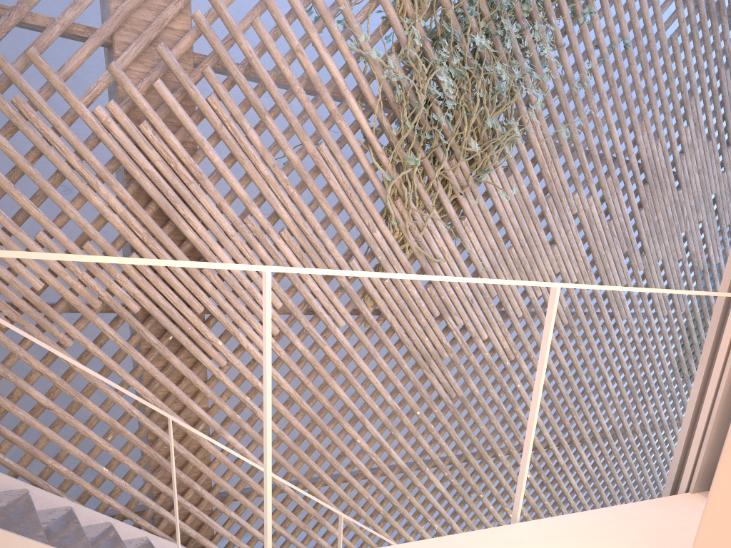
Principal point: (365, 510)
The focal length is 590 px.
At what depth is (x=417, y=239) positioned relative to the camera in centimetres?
250

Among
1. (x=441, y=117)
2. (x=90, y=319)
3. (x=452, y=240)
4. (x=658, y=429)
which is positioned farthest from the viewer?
(x=658, y=429)

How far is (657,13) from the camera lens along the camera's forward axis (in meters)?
2.80

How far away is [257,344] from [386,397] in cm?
69

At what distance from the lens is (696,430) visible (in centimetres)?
148

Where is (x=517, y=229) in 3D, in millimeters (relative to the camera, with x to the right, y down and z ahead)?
(725, -1336, 2795)

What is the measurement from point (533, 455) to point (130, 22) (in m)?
2.67

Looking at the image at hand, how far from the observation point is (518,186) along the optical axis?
2.72 m

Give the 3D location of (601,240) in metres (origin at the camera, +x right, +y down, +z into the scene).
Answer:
(1.27, -1.45, 3.15)

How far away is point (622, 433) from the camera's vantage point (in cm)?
409

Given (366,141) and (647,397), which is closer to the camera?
(366,141)

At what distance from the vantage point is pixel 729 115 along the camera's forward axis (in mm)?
3352

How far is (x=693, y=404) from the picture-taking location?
1.48 meters

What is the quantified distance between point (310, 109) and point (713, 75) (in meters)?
2.51

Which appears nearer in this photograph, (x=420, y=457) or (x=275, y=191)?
(x=275, y=191)

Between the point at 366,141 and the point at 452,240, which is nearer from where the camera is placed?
the point at 366,141

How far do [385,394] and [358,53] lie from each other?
128cm

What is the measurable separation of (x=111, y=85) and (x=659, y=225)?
2.93m

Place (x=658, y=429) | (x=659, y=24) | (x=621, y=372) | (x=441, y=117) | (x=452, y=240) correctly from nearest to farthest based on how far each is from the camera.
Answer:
(x=441, y=117), (x=452, y=240), (x=659, y=24), (x=621, y=372), (x=658, y=429)

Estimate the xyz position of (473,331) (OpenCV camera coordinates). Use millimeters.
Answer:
(528, -872, 2867)

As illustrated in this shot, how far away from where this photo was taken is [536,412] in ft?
3.90

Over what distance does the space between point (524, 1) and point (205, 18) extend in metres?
1.46

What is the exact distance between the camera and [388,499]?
2.96 m
